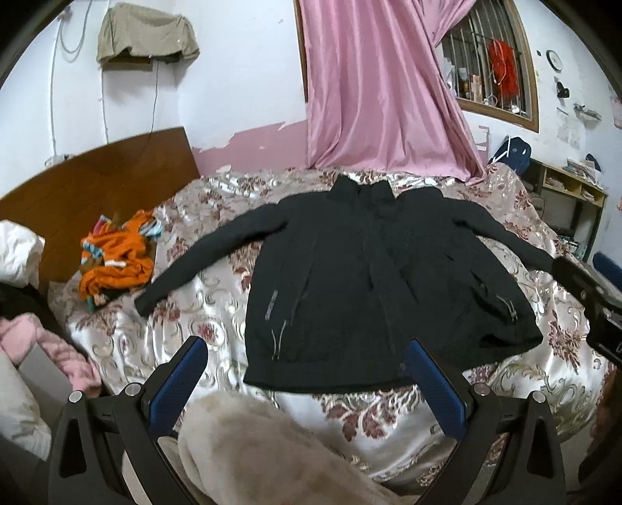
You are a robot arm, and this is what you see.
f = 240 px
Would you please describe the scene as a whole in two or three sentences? The scene is a bedroom in which a black jacket lies with its sleeves outstretched on a bed covered in a floral fabric. A pink curtain hangs beside a barred window, and a wooden headboard stands at the left near a crumpled orange item. Dark gripper jaws with blue pads extend into the foreground.
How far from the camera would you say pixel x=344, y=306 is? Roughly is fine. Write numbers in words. Fifteen inches.
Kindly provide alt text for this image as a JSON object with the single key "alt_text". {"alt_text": "A black jacket laid flat on a patterned bed in a bedroom, seen from behind dark gripper jaws with blue pads."}
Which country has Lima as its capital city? Lima is the capital city of Peru.
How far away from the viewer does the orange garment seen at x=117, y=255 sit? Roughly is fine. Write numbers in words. Twenty-three inches.
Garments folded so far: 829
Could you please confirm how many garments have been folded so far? 829 garments
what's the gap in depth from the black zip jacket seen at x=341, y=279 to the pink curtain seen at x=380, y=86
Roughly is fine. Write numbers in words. Twenty-four inches.
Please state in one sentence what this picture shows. The picture shows a black jacket spread out on a bed with a shiny floral cover, with gripper jaws visible in the foreground.
